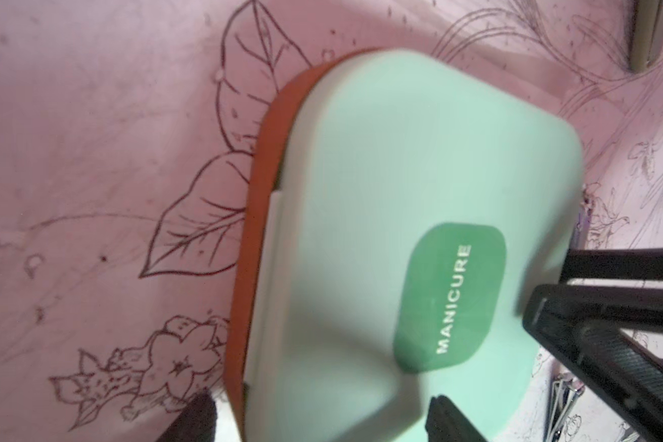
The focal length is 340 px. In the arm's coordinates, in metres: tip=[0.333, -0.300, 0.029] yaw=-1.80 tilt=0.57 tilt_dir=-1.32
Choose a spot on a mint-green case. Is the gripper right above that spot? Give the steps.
Mint-green case: at (432, 175)
Spot straight below the gripper: (323, 414)
Gap right in the image ~ 0.022 m
Gap up in the image ~ 0.063 m
Image right, in the arm's axes = (cos(yaw), sin(yaw)) = (cos(-1.80), sin(-1.80)) = (-0.227, -0.974)
Image up, in the arm's axes = (-sin(yaw), cos(yaw)) = (0.974, -0.227)
Move = gap right * image right + gap up * image up = 0.022 * (-0.227, -0.974) + 0.063 * (0.974, -0.227) = (0.056, -0.036) m
Goal = tip + move = (0.333, -0.300) + (0.056, -0.036) = (0.389, -0.336) m
Distance to move = sqrt(0.056**2 + (-0.036)**2) = 0.067 m
Lined up (within 0.02 m)? 0.067 >= 0.02, so no
